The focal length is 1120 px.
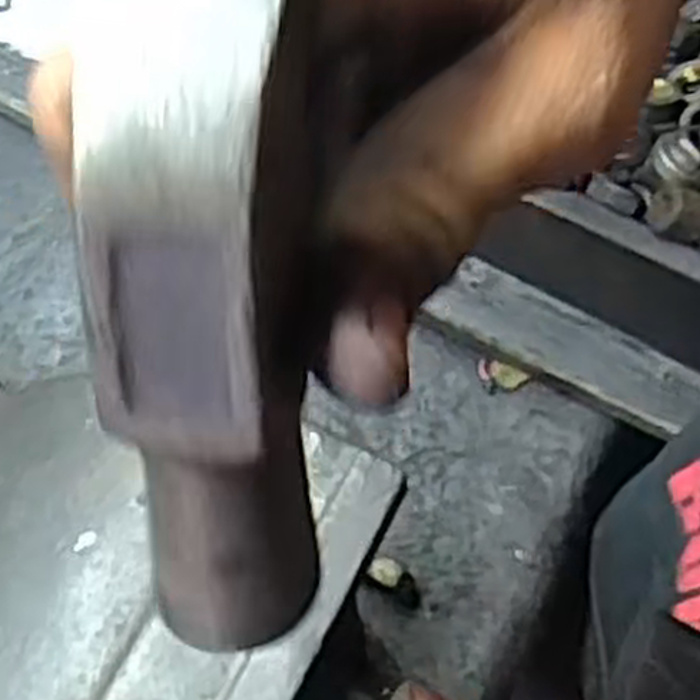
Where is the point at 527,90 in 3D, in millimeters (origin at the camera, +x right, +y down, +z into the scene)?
(27, -39, 168)

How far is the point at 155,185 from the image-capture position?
0.135 metres

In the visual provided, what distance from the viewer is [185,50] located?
13.5 cm

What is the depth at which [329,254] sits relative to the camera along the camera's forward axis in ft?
0.511

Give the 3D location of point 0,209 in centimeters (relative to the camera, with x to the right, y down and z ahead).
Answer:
(-21.4, -8.6, 67.1)

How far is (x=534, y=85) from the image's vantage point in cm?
16.7

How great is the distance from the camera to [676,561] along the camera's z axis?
539 millimetres

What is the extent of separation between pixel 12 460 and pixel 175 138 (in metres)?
0.266

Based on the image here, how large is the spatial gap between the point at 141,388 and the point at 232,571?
0.121 feet

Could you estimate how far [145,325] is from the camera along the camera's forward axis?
0.145 m

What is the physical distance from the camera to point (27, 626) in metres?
0.338

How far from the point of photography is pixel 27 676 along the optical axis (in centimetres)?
33.2

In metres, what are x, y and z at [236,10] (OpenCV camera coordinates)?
(-0.014, -0.042, 0.133)

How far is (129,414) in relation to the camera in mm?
154
